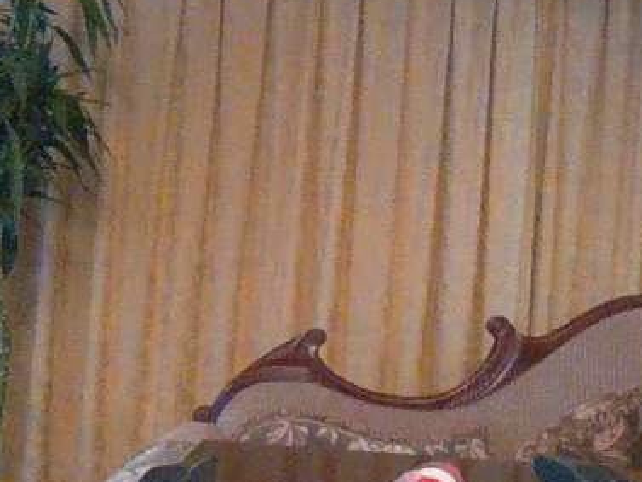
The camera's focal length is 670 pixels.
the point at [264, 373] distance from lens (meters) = 2.0
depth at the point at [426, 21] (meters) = 2.6
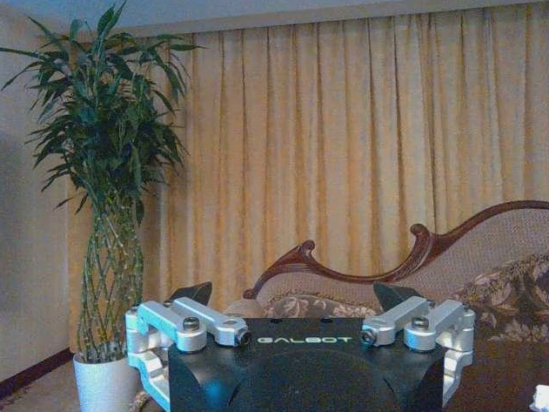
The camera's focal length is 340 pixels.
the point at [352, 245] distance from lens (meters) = 2.3
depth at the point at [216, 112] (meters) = 2.4
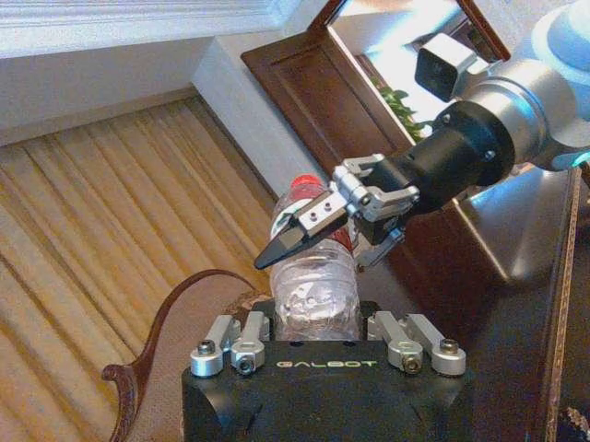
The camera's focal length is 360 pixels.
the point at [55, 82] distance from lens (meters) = 1.7
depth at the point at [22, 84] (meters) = 1.5
